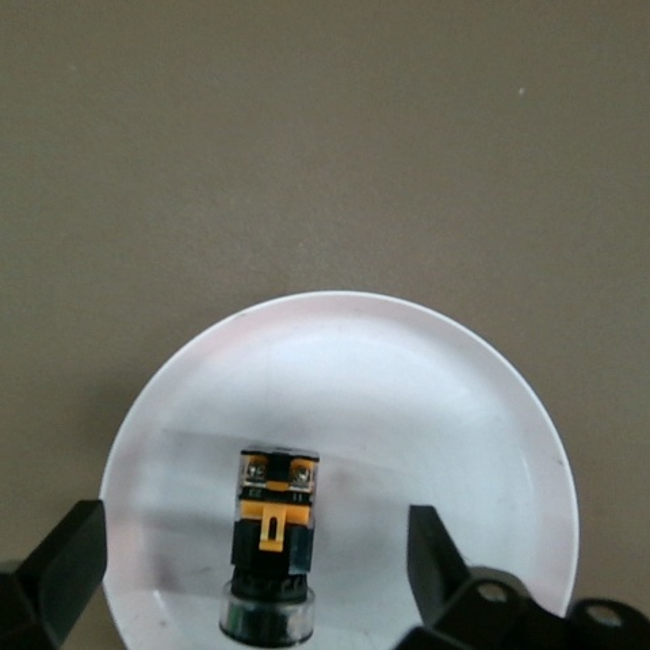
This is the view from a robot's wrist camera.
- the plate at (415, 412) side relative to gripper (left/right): right
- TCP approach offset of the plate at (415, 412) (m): 0.04
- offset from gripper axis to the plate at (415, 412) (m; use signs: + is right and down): 0.06, -0.02
